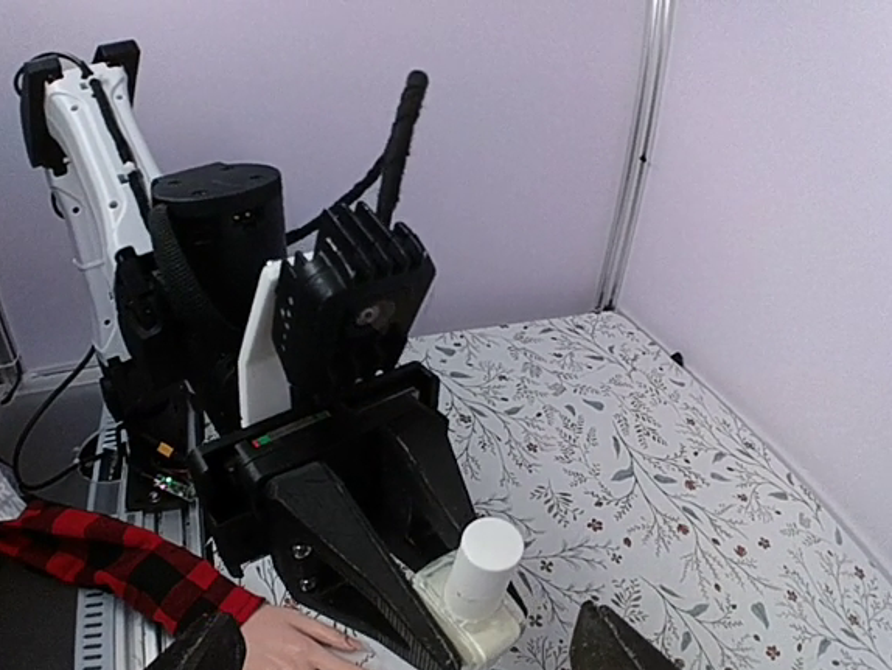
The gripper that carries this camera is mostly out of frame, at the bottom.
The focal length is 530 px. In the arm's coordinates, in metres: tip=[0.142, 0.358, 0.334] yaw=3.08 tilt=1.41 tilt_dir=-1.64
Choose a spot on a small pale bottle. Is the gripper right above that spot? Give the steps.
Small pale bottle: pixel (462, 586)
Spot straight below the gripper: below the picture
Error right in the picture ≈ 0.016 m
Error up in the picture ≈ 0.025 m
Picture right, in the arm's axes = (cos(yaw), sin(yaw)) = (cos(3.08), sin(3.08)) = (-0.998, 0.062)
Picture up, in the arm's axes = (-sin(yaw), cos(yaw)) = (-0.062, -0.998)
Move = error right * picture right + error up * picture up = 0.016 * (-0.998, 0.062) + 0.025 * (-0.062, -0.998) = (-0.018, -0.024) m
Target = tip + move = (0.142, 0.358) + (-0.018, -0.024) = (0.124, 0.334) m
Distance to move = sqrt((-0.018)^2 + (-0.024)^2) = 0.030 m
Lined up (within 0.02 m)? 0.030 >= 0.02, so no
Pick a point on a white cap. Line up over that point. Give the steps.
White cap: pixel (490, 552)
Spot straight below the gripper: below the picture
Error right in the picture ≈ 0.021 m
Error up in the picture ≈ 0.025 m
Picture right, in the arm's axes = (cos(yaw), sin(yaw)) = (cos(3.08), sin(3.08)) = (-0.998, 0.062)
Picture up, in the arm's axes = (-sin(yaw), cos(yaw)) = (-0.062, -0.998)
Move = error right * picture right + error up * picture up = 0.021 * (-0.998, 0.062) + 0.025 * (-0.062, -0.998) = (-0.023, -0.024) m
Target = tip + move = (0.142, 0.358) + (-0.023, -0.024) = (0.119, 0.334) m
Distance to move = sqrt((-0.023)^2 + (-0.024)^2) = 0.033 m
Lined up to begin with (within 0.02 m)? 0.033 >= 0.02, so no
